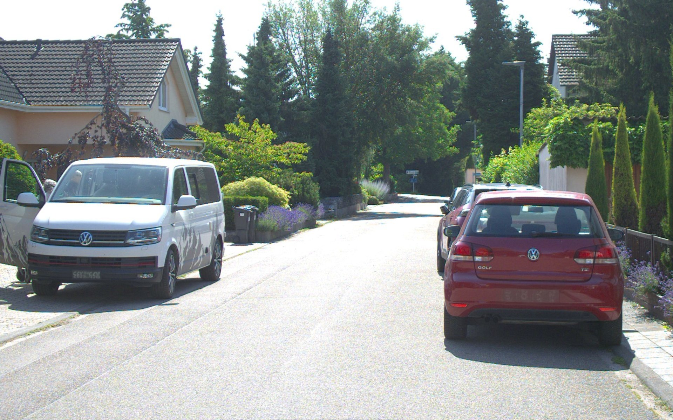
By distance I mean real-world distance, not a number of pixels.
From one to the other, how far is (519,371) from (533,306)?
3.53ft

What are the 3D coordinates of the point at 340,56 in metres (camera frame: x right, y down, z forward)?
(0.28, -7.12, 57.71)

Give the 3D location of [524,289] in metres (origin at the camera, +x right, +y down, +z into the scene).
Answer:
(1.76, 0.77, 11.11)

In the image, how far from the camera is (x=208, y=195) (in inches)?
714

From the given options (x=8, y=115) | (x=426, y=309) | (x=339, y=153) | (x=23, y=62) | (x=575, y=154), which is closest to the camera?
(x=426, y=309)

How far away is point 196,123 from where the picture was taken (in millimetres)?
44868

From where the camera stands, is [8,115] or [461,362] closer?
[461,362]

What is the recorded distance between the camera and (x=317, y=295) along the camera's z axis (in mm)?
16451

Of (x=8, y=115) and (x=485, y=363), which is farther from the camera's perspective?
(x=8, y=115)

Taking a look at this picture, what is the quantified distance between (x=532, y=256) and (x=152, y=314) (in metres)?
5.32

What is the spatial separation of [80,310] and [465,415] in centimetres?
792

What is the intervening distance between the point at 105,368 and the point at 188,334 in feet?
7.07

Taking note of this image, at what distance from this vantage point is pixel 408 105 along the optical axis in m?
63.0

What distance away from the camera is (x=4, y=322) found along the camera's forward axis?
13.8 m

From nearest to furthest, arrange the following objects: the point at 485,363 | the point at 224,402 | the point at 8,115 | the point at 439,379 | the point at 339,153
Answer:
the point at 224,402
the point at 439,379
the point at 485,363
the point at 8,115
the point at 339,153

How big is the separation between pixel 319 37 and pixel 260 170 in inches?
701

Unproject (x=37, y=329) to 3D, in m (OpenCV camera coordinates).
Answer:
(-3.24, 1.35, 13.11)

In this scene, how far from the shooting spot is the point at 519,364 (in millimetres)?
10632

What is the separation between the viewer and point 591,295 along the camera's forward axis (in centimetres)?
1105

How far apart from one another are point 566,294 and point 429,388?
2.41m

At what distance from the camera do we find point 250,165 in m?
44.1

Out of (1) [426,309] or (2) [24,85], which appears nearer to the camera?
(1) [426,309]

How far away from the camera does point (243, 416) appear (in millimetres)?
8061
